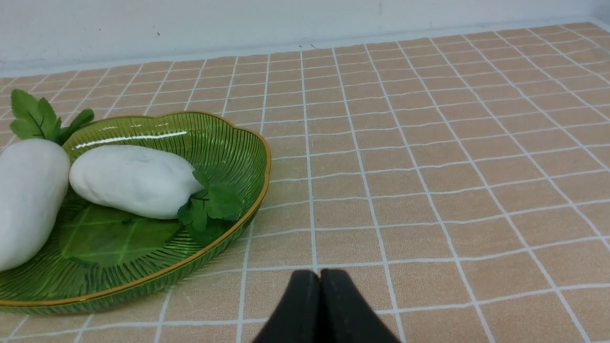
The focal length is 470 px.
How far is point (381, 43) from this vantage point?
2.415 feet

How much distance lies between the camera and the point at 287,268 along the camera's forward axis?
1.080 feet

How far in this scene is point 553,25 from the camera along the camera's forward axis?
2.399 ft

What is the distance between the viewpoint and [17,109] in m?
0.45

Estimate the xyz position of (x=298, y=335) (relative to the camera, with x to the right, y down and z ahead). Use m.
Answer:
(-0.001, 0.029, 0.083)

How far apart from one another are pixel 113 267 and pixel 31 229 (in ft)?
0.22

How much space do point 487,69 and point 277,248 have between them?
410mm

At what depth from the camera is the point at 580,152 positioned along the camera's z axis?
0.43m

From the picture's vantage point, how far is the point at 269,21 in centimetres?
74.6

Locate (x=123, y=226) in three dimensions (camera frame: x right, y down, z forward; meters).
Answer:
(-0.150, 0.046, 0.392)

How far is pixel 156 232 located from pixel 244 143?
110 millimetres

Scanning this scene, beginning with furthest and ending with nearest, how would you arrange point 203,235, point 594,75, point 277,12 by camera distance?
point 277,12 → point 594,75 → point 203,235

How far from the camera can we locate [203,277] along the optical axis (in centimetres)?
32.7

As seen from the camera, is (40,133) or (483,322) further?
(40,133)

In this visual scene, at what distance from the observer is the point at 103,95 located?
2.174 ft

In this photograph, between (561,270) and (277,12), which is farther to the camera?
(277,12)

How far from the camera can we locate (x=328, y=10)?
738 mm

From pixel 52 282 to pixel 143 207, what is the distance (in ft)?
0.27

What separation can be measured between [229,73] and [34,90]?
29.1 cm

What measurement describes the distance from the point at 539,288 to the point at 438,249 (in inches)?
2.64

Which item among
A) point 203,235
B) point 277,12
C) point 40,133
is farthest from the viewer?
point 277,12

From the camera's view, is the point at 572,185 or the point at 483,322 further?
the point at 572,185

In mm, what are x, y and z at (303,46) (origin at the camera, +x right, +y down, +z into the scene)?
(-2, -200, 760)
